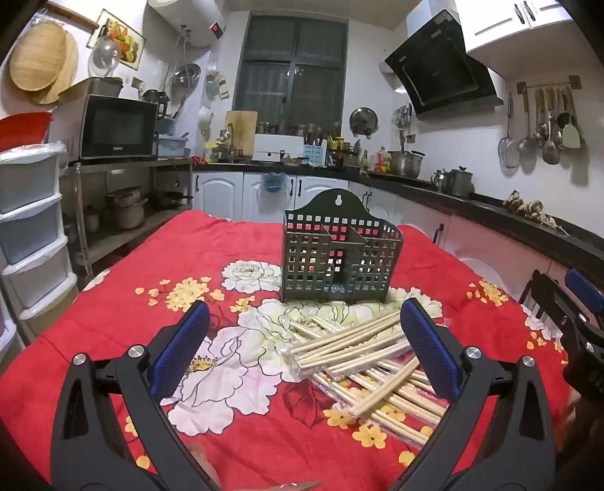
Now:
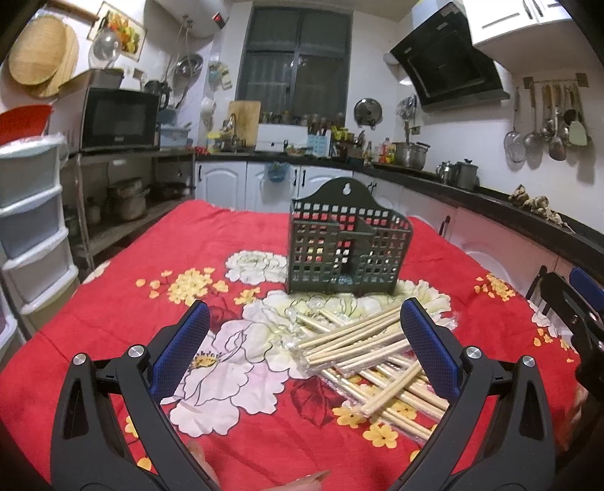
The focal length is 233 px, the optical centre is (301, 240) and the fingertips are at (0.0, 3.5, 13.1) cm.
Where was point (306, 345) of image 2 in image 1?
[298, 351]
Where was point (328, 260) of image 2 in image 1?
[320, 269]
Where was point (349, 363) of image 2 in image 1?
[340, 367]
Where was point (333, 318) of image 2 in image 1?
[325, 325]
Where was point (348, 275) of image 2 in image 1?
[340, 283]
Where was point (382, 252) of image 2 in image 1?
[373, 261]
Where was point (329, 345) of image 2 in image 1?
[320, 350]
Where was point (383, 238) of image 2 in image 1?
[374, 247]
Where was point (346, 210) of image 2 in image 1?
[338, 221]
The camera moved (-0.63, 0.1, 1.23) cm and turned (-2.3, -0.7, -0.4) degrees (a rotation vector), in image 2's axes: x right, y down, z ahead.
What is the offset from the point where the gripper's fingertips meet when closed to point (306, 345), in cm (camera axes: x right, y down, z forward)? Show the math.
Match in image 1: (298, 351)
Lens distortion: small
With the camera's turn undone = (298, 351) rotated by (2.3, 0.7, 0.4) degrees = (300, 340)
Shift in x = 300 - 306 = -6 px, too small to triangulate
Depth by eye ≈ 21.5 cm
Right of the camera ≈ 0.5 cm
Down from the camera ≈ 10.5 cm
Offset = (right, down, depth) - fingertips = (0.5, 10.5, 21.5) - (0.0, 3.5, 13.1) = (0.5, 7.0, 8.4) cm
Would the fingertips close on that exact spot? no
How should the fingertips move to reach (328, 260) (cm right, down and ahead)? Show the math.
Match in image 1: (320, 269)
Lens distortion: small
With the camera's turn undone = (320, 269) rotated by (2.3, 0.7, 0.4) degrees = (323, 260)
Shift in x = 323 - 328 = -5 px, too small to triangulate
Depth by eye ≈ 31.9 cm
Right of the camera = (x - centre x) · depth / focal length = (328 - 301) · 31.9 / 233 = 3.7 cm
Down from the camera = (y - centre y) · depth / focal length = (260 - 240) · 31.9 / 233 = 2.7 cm
Offset = (right, down, depth) - fingertips = (3.7, 2.7, 31.9) - (0.0, 3.5, 13.1) = (3.7, -0.8, 18.8) cm
Would the fingertips close on that exact spot? no
